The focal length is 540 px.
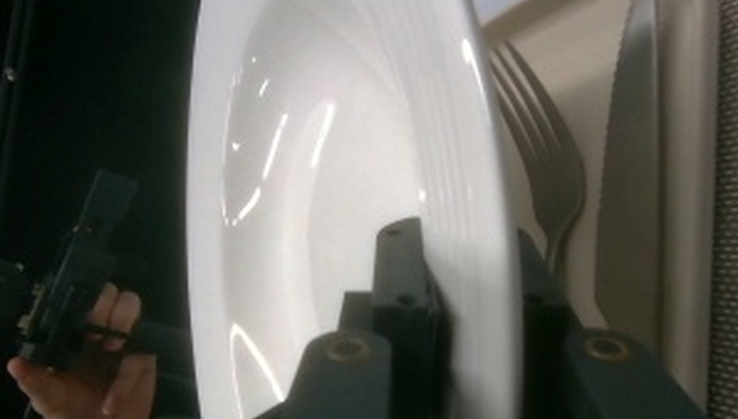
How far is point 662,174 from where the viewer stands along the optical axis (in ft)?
0.472

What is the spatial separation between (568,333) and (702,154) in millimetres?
90

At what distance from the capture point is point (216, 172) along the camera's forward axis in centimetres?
23.5

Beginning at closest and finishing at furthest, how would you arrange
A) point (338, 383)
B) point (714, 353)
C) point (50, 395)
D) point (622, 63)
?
point (338, 383), point (714, 353), point (622, 63), point (50, 395)

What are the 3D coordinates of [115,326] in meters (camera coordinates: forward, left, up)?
(0.417, 0.192, -0.089)

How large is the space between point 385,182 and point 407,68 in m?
0.066

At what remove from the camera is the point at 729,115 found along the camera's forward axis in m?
0.135

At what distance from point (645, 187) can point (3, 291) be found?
0.391 meters

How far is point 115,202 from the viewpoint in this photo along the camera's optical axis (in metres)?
0.376

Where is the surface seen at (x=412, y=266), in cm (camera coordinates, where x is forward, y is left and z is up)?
(8.6, -0.7, -0.9)

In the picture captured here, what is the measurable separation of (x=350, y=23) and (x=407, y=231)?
0.073m

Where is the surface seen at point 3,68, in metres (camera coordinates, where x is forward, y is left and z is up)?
(1.065, 0.691, 0.267)

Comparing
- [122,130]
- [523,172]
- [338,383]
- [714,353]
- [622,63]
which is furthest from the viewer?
[122,130]

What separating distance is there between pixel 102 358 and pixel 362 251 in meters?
0.341

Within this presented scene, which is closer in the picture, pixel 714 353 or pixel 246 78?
pixel 714 353

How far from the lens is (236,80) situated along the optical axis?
0.210 meters

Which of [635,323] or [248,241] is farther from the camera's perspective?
[248,241]

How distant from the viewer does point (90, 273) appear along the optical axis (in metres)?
0.354

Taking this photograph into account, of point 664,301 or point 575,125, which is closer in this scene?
point 664,301

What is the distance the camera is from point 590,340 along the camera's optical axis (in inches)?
2.69

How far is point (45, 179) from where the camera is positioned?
1042 millimetres

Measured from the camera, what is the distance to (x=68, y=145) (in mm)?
1052

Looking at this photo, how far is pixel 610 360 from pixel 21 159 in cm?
118.6
